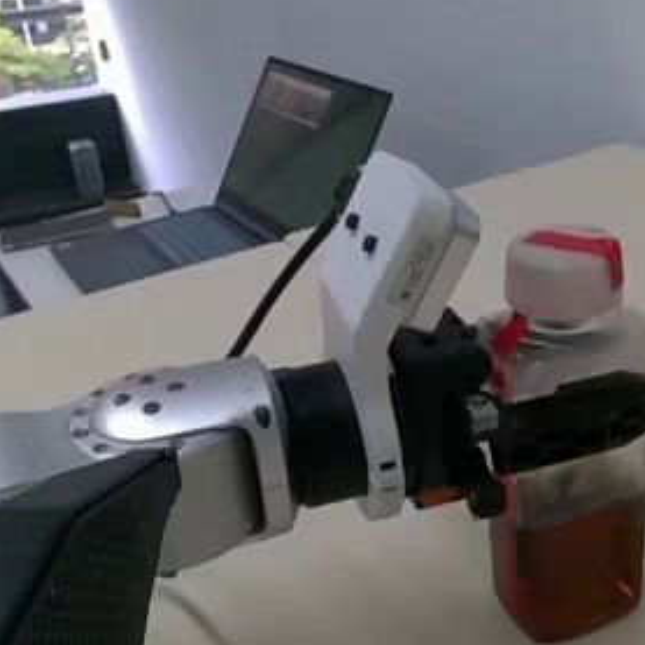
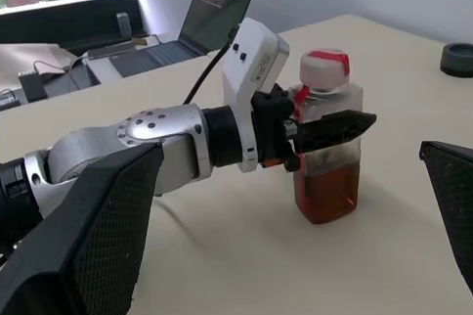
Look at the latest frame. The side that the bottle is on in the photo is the right.
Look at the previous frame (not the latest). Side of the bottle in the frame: right.
